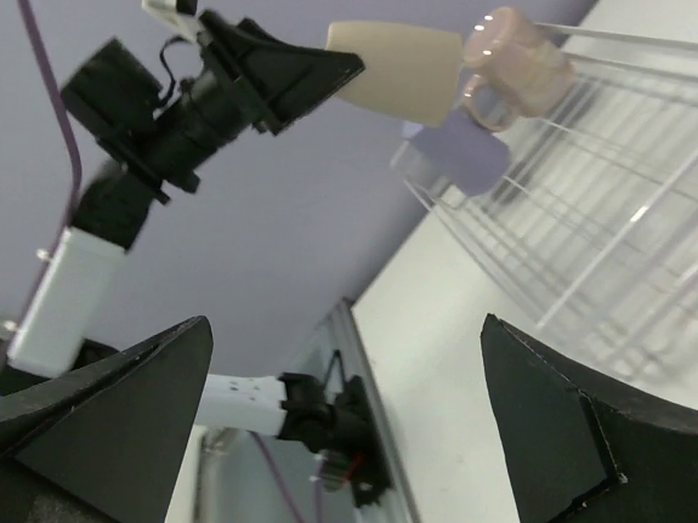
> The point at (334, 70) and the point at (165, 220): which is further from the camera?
The point at (165, 220)
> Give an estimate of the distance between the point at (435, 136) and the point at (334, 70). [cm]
24.8 centimetres
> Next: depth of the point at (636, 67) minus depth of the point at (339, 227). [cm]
-29.0 centimetres
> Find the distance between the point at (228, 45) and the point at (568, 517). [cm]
37.4 centimetres
